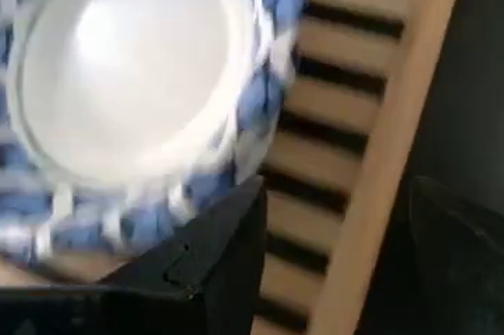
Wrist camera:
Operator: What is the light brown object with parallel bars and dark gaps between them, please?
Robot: A slatted wooden rack
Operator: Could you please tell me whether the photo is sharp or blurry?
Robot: Blurry
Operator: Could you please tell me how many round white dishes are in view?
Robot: There is one round white dish in view.
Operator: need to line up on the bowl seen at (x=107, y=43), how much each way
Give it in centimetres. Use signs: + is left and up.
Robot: [9.7, 1.7]
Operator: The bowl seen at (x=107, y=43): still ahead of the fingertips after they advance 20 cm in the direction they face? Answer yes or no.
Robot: No
